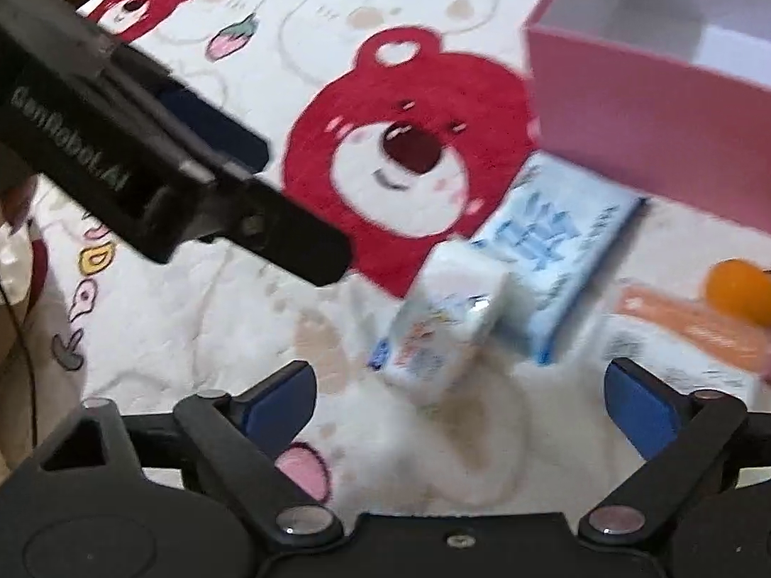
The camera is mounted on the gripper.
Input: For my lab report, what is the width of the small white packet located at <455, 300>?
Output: 1.8 inches
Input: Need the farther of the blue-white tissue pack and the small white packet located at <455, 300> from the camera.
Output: the blue-white tissue pack
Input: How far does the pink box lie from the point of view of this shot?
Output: 9.0 inches
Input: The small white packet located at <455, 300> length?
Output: 3.1 inches
